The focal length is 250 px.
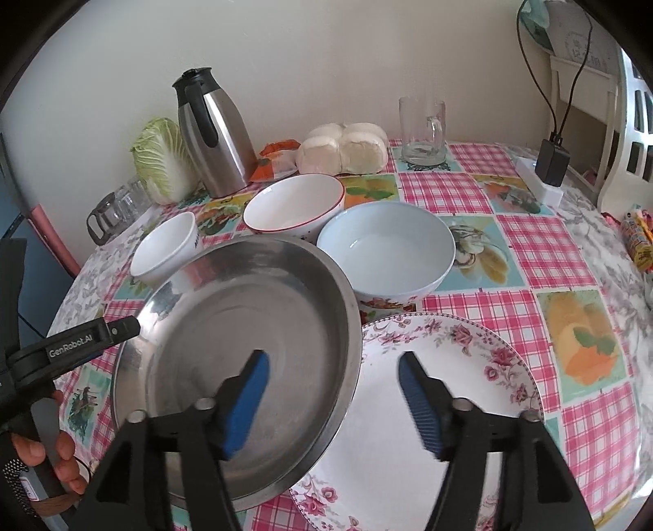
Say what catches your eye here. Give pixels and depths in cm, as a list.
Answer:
- steel plate [245, 347]: 19.2 cm
- floral plate [386, 422]: 15.7 cm

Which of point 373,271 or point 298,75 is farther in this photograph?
point 298,75

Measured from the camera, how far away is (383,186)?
0.34m

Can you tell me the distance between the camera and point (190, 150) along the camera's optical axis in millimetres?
379

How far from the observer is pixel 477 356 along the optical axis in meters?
0.16

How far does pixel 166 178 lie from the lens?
0.42 meters

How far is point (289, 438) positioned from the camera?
0.449 feet

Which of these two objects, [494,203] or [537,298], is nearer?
[537,298]

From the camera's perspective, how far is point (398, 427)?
0.503ft

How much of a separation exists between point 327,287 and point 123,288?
0.40m

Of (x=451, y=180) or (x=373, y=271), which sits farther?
(x=451, y=180)

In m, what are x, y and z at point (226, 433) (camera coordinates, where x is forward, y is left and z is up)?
(0.068, 0.035, -0.049)

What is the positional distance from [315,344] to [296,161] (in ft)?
1.06

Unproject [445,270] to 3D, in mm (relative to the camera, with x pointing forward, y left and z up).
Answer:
(171, -84, 13)

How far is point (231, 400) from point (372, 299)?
11.7cm

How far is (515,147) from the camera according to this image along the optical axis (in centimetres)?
39.9

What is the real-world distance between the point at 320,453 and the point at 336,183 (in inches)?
9.96

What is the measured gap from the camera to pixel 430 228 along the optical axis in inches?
8.27
